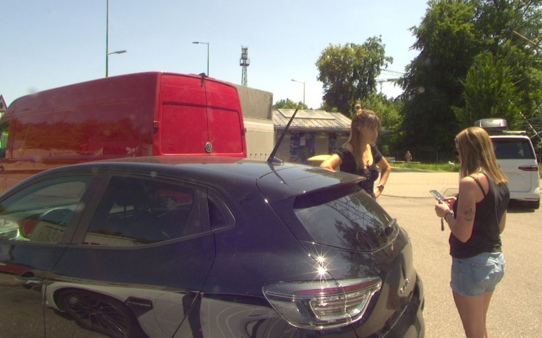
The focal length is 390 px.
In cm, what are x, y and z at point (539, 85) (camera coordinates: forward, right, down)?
(4716, 3267, -980)

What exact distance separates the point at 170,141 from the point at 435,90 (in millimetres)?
50069

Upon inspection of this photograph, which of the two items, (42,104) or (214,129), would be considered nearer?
(214,129)

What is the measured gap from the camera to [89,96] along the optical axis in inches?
228

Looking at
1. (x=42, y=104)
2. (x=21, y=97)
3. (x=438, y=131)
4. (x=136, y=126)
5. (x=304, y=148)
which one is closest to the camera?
(x=136, y=126)

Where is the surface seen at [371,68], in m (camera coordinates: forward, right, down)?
(62.43, 16.24, -15.65)

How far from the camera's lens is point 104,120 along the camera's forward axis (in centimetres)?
547

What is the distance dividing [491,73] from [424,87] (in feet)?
88.9

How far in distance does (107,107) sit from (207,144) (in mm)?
1487

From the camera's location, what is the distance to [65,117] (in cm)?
616

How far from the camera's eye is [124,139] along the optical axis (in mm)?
5193

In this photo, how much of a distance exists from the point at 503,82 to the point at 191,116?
108 feet

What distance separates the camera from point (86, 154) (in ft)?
18.7

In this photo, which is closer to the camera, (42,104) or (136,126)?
(136,126)

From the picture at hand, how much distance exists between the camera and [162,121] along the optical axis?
497 centimetres

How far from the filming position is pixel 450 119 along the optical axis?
5018cm

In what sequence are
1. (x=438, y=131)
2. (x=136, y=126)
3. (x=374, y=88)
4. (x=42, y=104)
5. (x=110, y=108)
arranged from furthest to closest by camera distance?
(x=374, y=88), (x=438, y=131), (x=42, y=104), (x=110, y=108), (x=136, y=126)

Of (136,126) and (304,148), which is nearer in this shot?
(136,126)

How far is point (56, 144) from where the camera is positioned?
6243mm

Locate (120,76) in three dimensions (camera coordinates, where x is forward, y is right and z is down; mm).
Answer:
(5370, -2079, -1236)

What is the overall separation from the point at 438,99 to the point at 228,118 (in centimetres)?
4801

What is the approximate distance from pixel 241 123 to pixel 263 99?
3169 mm

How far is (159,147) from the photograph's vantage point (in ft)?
16.1
